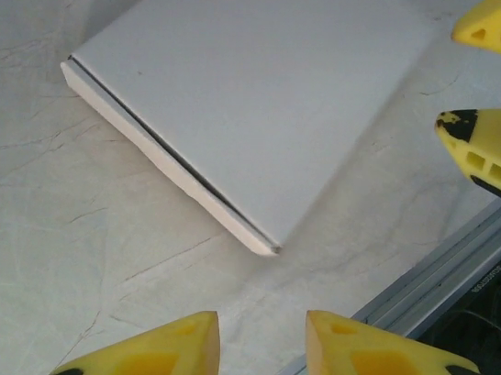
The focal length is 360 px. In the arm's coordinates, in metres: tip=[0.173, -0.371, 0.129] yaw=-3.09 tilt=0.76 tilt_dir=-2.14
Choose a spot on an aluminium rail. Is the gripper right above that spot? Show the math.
Aluminium rail: pixel (449, 285)
Going straight down, the gripper lands at: (159, 288)
Error right in the image ≈ 0.233 m
Error up in the image ≈ -0.011 m
Image right, in the arm's axes = (cos(yaw), sin(yaw)) = (cos(-3.09), sin(-3.09)) = (-0.999, -0.052)
Image up, in the arm's axes = (-sin(yaw), cos(yaw)) = (0.052, -0.999)
Move = error right · image right + error up · image up = 0.233 · (-0.999, -0.052) + (-0.011) · (0.052, -0.999) = (-0.233, -0.001) m
Goal = tip + move = (0.173, -0.371) + (-0.233, -0.001) = (-0.060, -0.372) m
Length of the move = √((-0.233)² + (-0.001)²) = 0.233 m
Lined up (within 0.02 m)? 0.233 ≥ 0.02, so no
